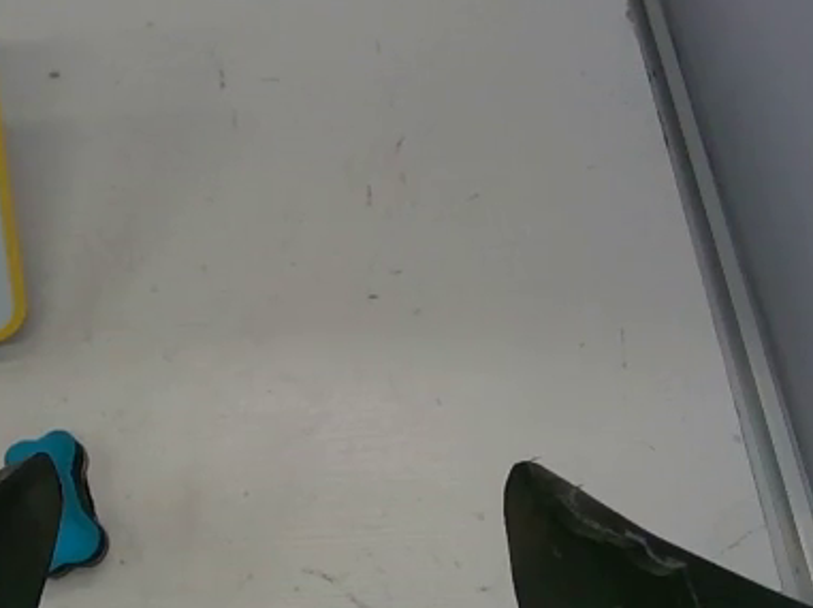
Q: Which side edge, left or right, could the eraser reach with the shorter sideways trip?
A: left
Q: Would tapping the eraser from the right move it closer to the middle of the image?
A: no
